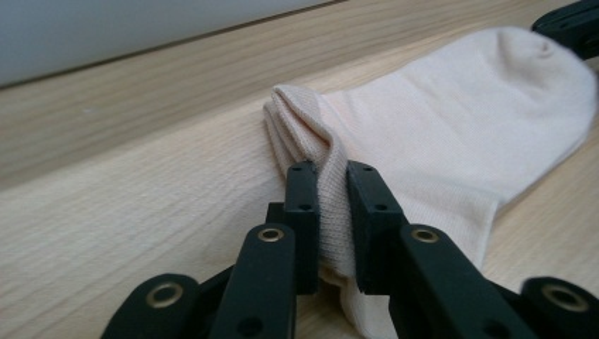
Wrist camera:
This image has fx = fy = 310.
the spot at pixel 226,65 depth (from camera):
14.1 centimeters
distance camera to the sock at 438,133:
13.0 centimeters
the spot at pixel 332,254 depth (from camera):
8.5 centimeters
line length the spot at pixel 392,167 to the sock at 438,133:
3.2 centimeters
